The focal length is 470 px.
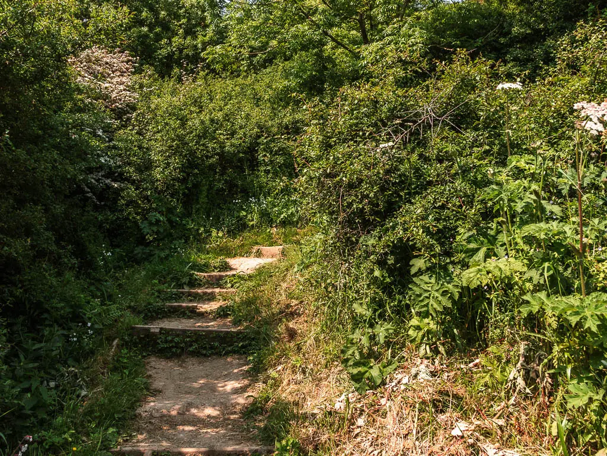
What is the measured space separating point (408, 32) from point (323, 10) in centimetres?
230

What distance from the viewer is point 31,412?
368cm

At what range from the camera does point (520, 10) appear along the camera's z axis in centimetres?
1109

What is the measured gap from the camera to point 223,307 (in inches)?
239

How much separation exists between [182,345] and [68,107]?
3.60 m

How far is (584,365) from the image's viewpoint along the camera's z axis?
2699mm

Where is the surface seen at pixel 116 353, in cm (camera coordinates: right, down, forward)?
(-202, 135, 502)

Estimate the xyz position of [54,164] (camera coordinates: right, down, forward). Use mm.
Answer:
(-2958, -758, 5543)

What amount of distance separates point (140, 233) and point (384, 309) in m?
5.24

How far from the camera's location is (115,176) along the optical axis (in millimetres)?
8172

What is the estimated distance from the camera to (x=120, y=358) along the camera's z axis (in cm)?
497

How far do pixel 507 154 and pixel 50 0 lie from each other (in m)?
5.38

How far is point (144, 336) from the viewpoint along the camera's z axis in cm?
550

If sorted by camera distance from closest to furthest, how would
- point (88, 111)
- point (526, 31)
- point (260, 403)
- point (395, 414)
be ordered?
point (395, 414)
point (260, 403)
point (88, 111)
point (526, 31)

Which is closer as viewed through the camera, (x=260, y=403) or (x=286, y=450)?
(x=286, y=450)

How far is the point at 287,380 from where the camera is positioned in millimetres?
4371

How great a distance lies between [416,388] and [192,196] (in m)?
6.37

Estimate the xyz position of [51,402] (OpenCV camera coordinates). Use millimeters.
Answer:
(-2108, 1459, 3895)

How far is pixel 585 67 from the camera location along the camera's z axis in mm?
4531

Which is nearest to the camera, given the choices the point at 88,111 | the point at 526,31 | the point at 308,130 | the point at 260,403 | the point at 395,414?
the point at 395,414

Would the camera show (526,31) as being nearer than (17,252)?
No

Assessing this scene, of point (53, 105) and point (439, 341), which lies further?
point (53, 105)

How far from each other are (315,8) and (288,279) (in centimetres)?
693
